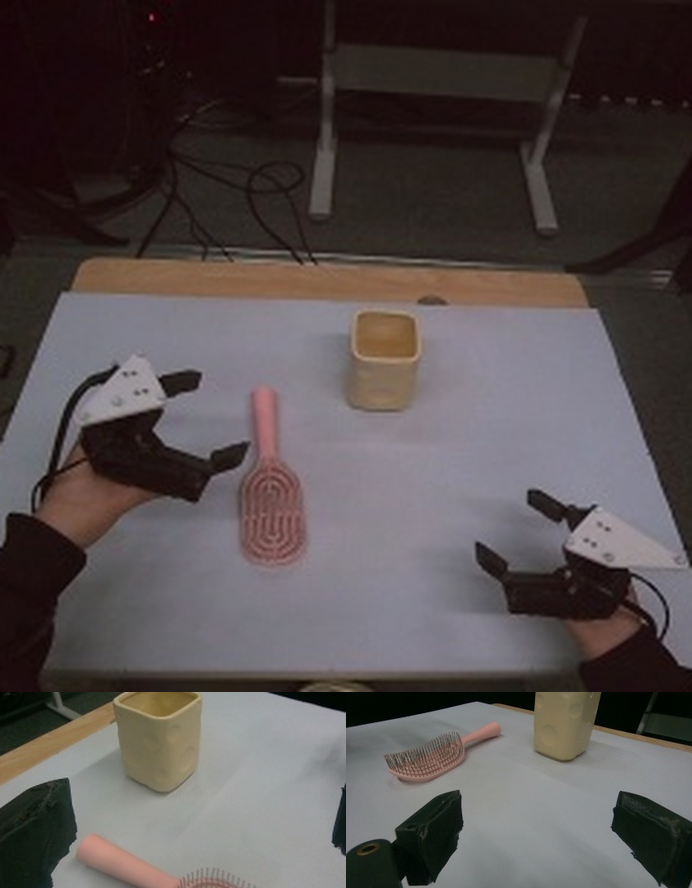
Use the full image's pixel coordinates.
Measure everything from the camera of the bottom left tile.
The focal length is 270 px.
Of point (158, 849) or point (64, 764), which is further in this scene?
point (64, 764)

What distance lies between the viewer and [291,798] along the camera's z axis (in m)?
0.339

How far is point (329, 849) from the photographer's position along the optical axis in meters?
0.284

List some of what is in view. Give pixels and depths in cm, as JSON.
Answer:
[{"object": "cup", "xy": [159, 734], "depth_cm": 27.9}]

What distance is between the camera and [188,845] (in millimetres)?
290

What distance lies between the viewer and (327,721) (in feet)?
1.570

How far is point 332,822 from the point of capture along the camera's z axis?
0.309 metres

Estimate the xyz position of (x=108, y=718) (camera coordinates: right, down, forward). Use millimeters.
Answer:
(-125, -139, 522)

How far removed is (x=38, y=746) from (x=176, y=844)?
0.315m

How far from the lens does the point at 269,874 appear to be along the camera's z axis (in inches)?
10.39

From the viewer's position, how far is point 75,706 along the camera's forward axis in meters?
1.915

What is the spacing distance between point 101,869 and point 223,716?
14.06 inches

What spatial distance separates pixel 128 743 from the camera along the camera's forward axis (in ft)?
1.033

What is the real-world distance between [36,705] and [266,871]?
204.4 cm

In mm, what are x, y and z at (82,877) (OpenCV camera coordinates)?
(-87, 84, 264)

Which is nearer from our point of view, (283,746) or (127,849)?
(127,849)

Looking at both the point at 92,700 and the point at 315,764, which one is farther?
the point at 92,700

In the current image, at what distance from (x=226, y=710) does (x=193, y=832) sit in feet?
0.983
